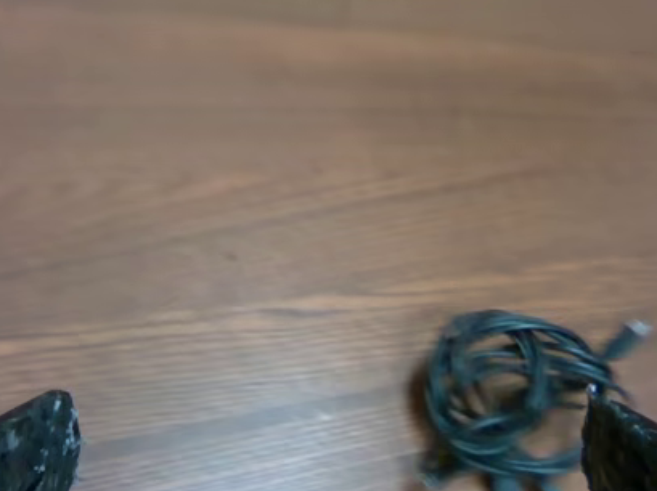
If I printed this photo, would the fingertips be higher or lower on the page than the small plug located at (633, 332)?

lower

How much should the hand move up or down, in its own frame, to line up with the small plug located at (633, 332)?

13.1 centimetres down

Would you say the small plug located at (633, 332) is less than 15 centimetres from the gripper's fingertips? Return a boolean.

false

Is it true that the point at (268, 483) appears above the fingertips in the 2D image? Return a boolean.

false

